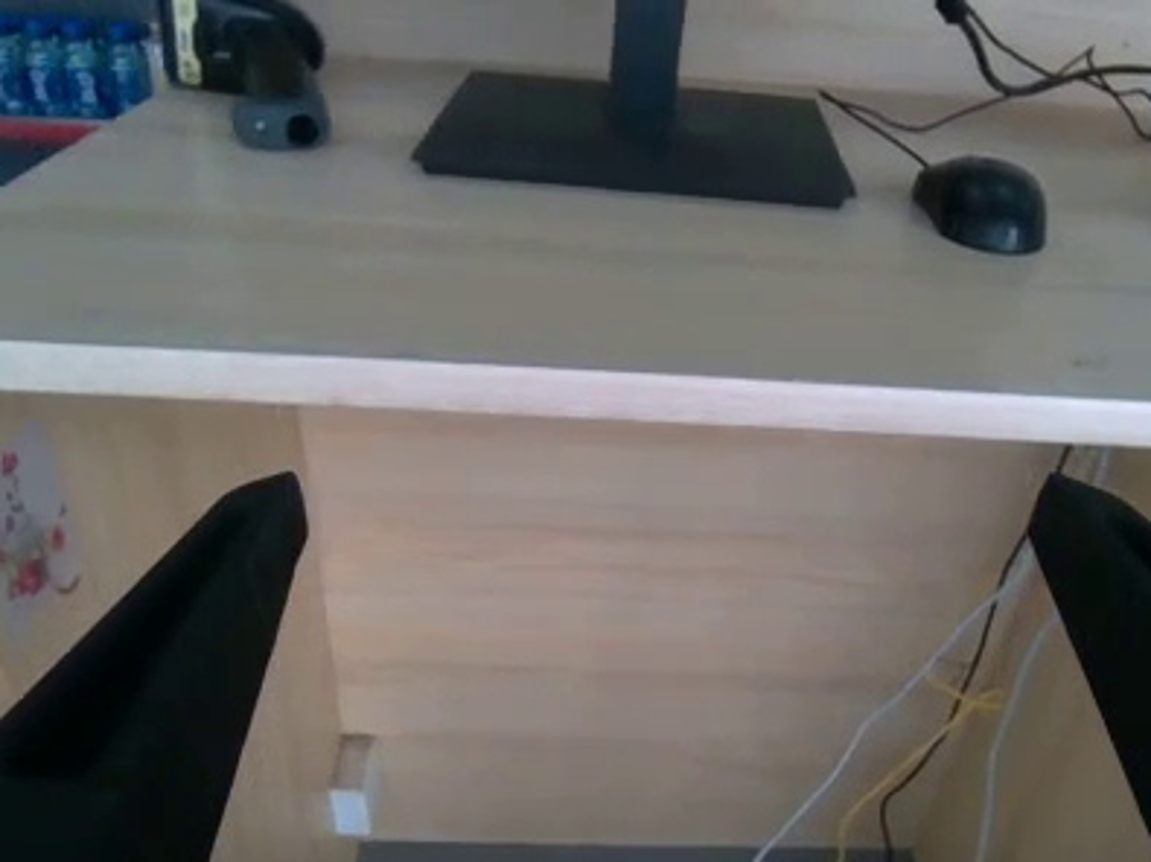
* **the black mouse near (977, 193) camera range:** 46 centimetres
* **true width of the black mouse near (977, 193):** 6 centimetres
